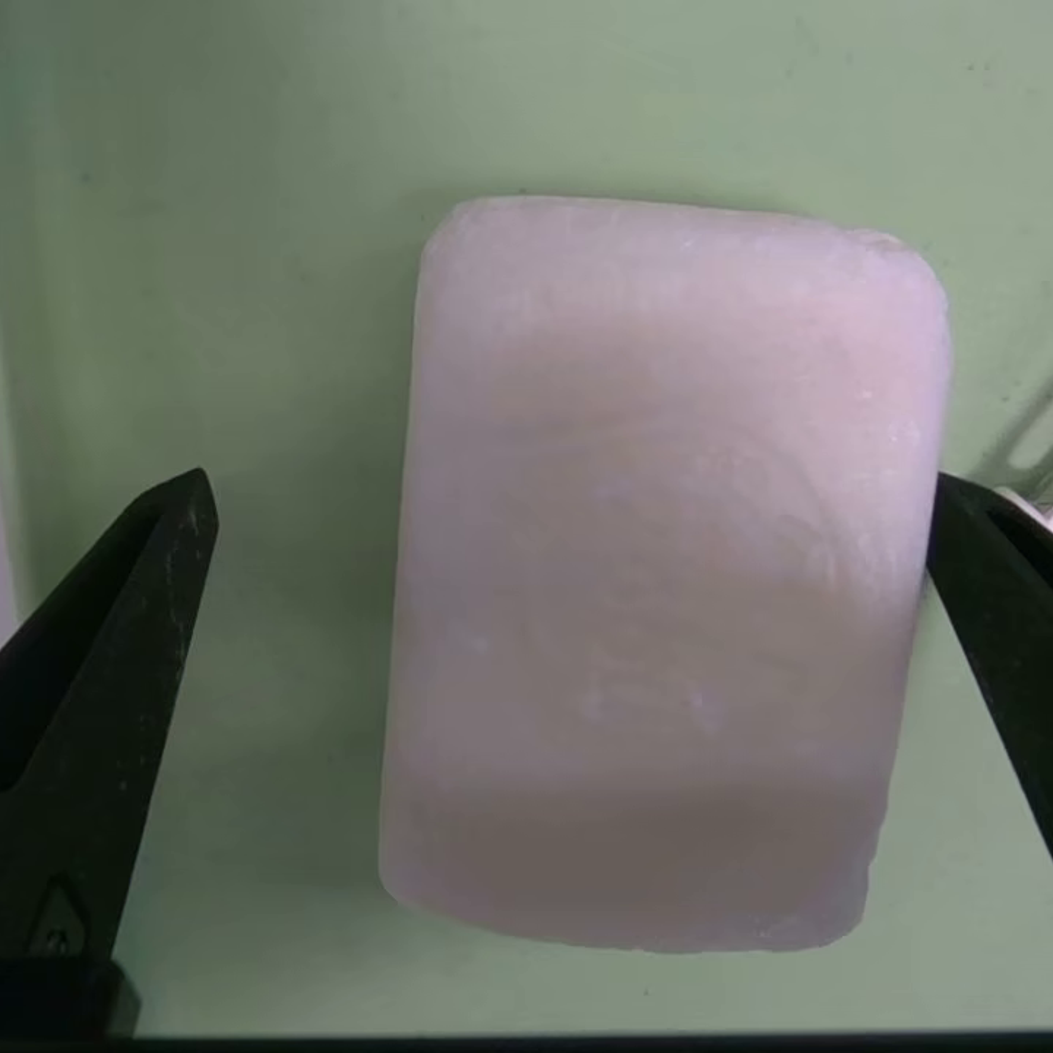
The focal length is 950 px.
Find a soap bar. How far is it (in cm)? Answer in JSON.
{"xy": [660, 572], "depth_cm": 9.9}
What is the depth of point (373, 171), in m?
0.13
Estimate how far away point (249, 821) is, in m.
0.14
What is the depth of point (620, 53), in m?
0.12
